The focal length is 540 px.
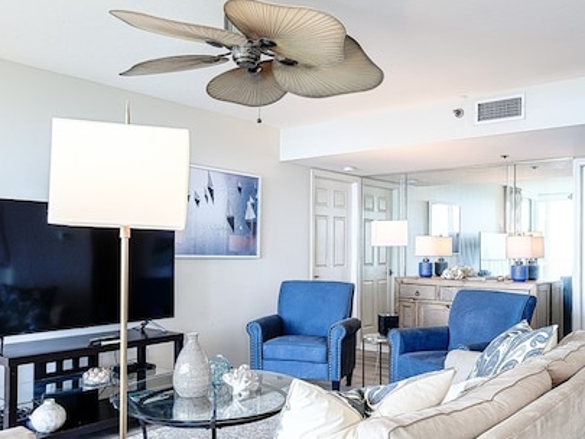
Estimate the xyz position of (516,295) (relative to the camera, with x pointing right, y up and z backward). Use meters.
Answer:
(1.63, -0.55, -3.82)

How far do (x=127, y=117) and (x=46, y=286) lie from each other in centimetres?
237

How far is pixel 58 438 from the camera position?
121 inches

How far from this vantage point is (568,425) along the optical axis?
5.24ft

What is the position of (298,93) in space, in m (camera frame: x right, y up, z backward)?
(0.03, 0.59, -2.55)

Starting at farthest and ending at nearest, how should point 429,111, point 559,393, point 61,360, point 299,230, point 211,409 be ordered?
point 299,230
point 429,111
point 61,360
point 211,409
point 559,393

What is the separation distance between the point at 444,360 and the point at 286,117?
2.63 meters

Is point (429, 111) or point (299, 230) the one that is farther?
point (299, 230)

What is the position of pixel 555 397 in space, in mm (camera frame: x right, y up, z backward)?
(803, -545, -1583)

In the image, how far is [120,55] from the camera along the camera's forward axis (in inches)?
138

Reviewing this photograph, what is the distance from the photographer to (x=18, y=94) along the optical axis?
145 inches

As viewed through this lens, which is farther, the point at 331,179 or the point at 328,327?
the point at 331,179

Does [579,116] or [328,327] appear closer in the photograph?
[579,116]

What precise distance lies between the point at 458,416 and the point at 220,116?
4050 millimetres

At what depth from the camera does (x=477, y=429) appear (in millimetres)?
1343

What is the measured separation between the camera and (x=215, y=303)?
487 centimetres

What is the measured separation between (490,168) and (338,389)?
2.92m

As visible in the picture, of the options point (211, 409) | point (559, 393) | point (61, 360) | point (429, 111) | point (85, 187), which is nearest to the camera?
point (85, 187)

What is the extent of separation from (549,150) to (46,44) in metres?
3.93

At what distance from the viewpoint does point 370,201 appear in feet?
22.3

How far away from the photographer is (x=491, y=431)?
1.29 metres

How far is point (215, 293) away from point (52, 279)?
65.3 inches

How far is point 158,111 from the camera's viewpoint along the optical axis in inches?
177
